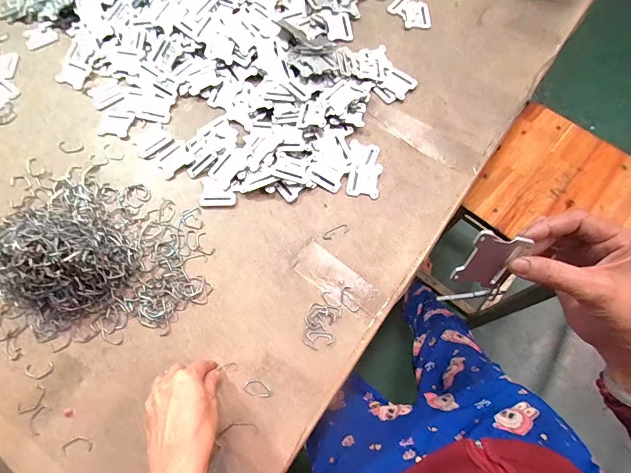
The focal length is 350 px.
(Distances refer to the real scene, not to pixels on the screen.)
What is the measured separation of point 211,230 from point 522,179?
586mm

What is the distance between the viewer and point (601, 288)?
0.234 metres

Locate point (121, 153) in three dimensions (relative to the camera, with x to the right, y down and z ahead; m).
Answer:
(-0.293, -0.125, 0.521)

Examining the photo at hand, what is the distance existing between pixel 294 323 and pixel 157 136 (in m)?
0.351

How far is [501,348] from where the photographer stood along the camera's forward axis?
4.007ft

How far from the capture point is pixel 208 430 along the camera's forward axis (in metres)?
0.313

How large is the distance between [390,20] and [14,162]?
0.635 meters

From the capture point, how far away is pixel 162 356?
0.425m

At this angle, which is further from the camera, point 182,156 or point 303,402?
point 182,156

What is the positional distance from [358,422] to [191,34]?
2.152ft

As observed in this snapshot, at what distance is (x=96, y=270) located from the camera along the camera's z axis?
42.2 cm

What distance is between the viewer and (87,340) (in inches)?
17.01

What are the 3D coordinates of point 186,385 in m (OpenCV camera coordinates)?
(-0.122, 0.140, 0.325)

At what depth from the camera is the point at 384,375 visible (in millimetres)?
1065

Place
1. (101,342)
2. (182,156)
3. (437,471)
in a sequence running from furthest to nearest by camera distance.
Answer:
(182,156), (101,342), (437,471)

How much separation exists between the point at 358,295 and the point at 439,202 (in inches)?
6.78

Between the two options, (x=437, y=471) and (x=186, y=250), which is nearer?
(x=437, y=471)

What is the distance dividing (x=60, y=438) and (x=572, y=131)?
941mm

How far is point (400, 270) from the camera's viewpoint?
1.469ft

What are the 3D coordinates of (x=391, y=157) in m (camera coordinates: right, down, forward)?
(0.110, -0.115, 0.500)

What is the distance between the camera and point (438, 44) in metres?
0.559

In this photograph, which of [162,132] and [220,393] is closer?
[220,393]

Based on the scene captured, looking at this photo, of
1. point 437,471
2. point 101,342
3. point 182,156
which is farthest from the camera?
point 182,156
